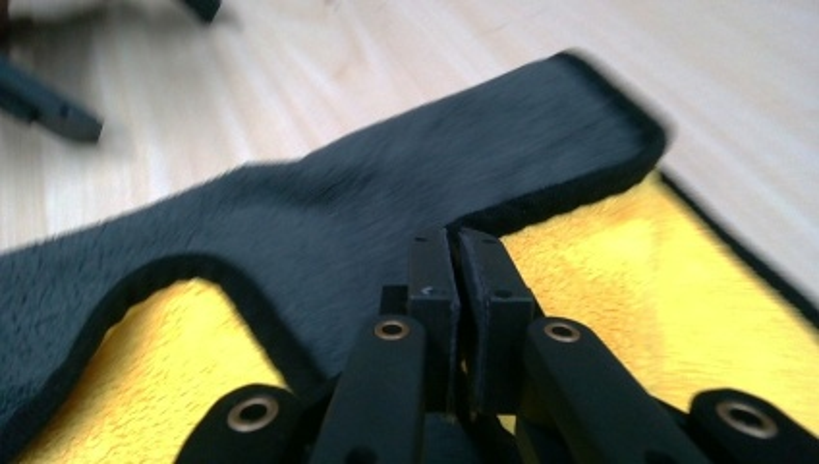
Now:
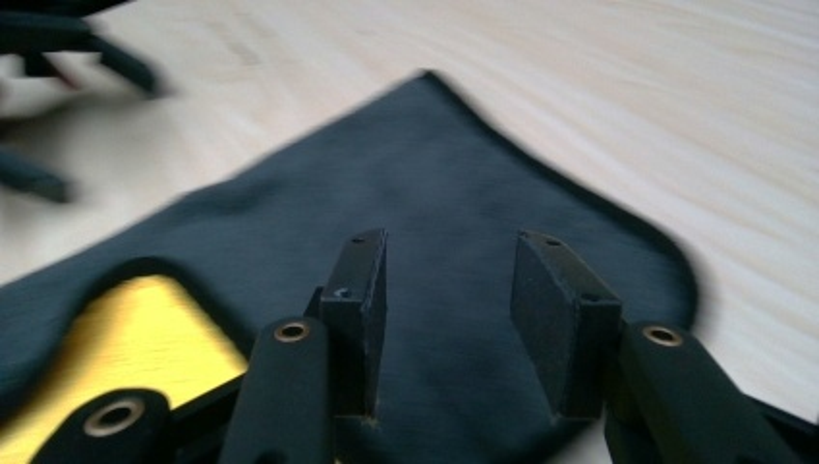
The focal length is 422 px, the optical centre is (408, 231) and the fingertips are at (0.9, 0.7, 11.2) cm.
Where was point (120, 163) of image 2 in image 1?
[159, 102]
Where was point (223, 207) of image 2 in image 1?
[290, 192]
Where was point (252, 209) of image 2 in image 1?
[327, 198]
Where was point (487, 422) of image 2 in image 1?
out of view
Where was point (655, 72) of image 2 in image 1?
out of view
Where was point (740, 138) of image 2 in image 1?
out of view
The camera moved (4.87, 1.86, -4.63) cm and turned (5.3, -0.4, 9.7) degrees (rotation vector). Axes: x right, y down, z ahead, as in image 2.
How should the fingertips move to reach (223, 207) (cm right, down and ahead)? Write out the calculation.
Match in image 1: (290, 192)
Lens distortion: small
With the camera's turn undone = (290, 192) rotated by (-5.3, 0.4, -9.7) degrees = (292, 251)
Disparity in x = 292 - 223 = 69 px
Pixels from centre = 292 - 408 = -116 px
Depth = (focal length * move right - pixels from centre * move ahead) / disparity = (422 * 4.87 - (-116) * (-4.63)) / 69 = (2055.14 - 537.08) / 69 = 1518.06 / 69 = 22.0 cm
Right of the camera = (x - centre x) * depth / focal length = (223 - 408) * 22.0 / 422 = -9.6 cm
Down from the camera = (y - centre y) * depth / focal length = (207 - 231) * 22.0 / 422 = -1.3 cm
From the fingertips = (right, down, depth) - fingertips = (-9.6, -1.3, 22.0) - (0.9, 0.7, 11.2) = (-10.5, -2.0, 10.8) cm
Is that point where the fingertips would close? no
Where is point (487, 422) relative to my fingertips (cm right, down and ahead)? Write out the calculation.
Match in image 1: out of view, so can't triangulate
Depth by eye ≈ 13.6 cm
Right of the camera = (x - centre x) * depth / focal length = (487 - 408) * 13.6 / 422 = 2.5 cm
Down from the camera = (y - centre y) * depth / focal length = (422 - 231) * 13.6 / 422 = 6.2 cm
From the fingertips = (right, down, depth) - fingertips = (2.5, 6.2, 13.6) - (0.9, 0.7, 11.2) = (1.6, 5.5, 2.4) cm
Is that point where the fingertips would close? no
